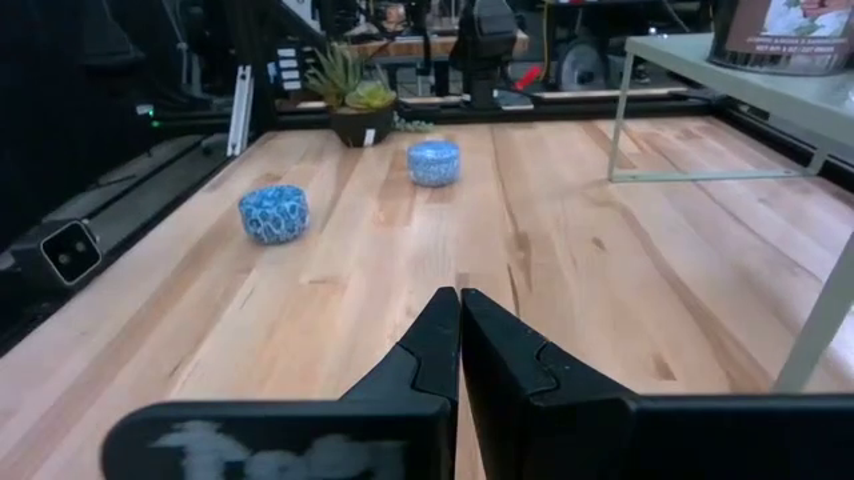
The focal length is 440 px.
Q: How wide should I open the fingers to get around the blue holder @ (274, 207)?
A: Roughly 0.059 m.
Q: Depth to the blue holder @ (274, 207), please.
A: Roughly 0.397 m.
